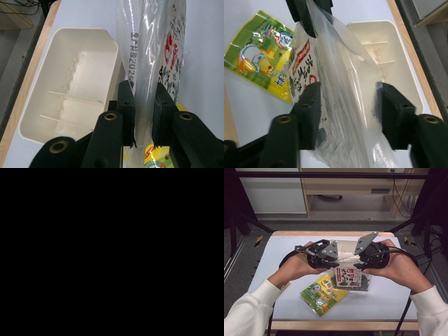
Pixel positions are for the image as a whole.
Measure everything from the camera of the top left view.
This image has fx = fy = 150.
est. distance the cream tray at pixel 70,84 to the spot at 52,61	3.0 inches
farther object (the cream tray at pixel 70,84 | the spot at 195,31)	the cream tray at pixel 70,84
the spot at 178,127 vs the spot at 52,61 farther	the spot at 52,61
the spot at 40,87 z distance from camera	12.6 inches
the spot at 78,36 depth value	13.7 inches
